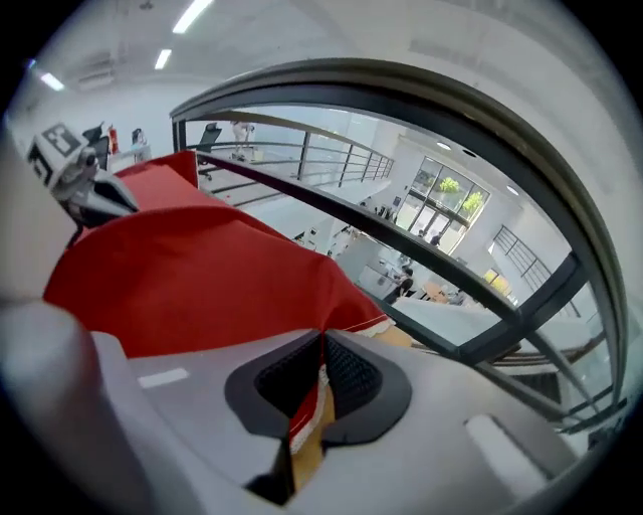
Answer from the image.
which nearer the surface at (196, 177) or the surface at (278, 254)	The surface at (278, 254).
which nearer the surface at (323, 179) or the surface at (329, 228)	The surface at (323, 179).
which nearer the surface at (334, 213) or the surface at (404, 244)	The surface at (404, 244).
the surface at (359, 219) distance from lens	26.1 cm.
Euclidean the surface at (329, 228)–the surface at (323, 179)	122.8 cm.
